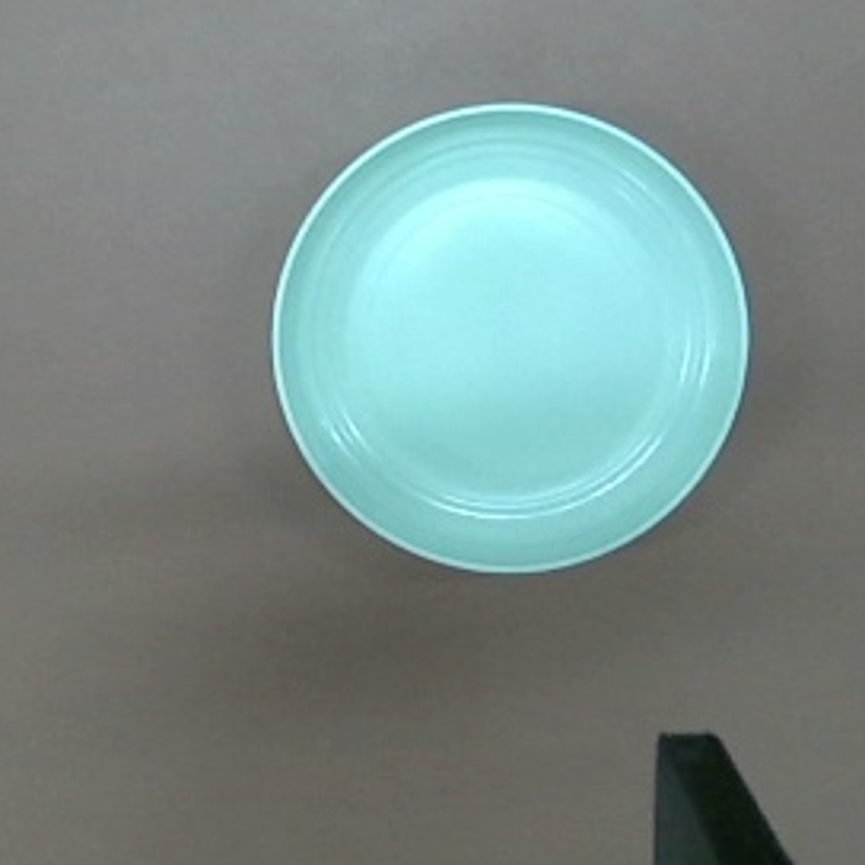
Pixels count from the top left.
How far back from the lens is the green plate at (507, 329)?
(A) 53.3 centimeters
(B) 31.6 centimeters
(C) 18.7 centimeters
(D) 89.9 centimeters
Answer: (A)
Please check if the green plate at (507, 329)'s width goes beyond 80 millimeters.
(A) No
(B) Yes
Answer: (B)
